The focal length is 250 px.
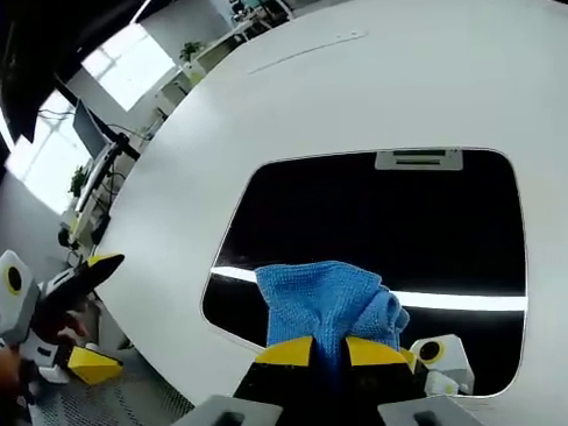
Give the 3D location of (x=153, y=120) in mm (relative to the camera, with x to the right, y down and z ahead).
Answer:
(-2566, -1795, 3999)

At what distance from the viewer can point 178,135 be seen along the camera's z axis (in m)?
0.537

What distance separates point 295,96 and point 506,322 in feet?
1.137

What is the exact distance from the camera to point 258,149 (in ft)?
0.931

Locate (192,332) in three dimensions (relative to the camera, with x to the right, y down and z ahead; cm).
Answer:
(-8.6, 10.5, 19.2)

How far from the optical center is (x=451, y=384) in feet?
0.244

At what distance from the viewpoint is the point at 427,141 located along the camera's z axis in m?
0.167

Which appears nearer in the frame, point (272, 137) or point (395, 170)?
point (395, 170)

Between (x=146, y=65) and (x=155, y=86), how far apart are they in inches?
21.97

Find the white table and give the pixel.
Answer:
[511, 75]

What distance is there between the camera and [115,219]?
53.2cm

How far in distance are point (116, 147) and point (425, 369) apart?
110.7 cm

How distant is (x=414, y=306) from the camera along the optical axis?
11.1 centimetres

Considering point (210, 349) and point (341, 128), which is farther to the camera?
point (341, 128)

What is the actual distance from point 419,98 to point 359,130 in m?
0.075

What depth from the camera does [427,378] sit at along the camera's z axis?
7.9cm

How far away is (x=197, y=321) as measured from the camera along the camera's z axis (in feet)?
0.638

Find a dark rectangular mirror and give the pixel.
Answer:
(395, 226)

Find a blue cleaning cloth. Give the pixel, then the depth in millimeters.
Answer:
(326, 302), 103 millimeters

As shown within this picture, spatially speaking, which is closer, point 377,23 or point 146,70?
point 377,23
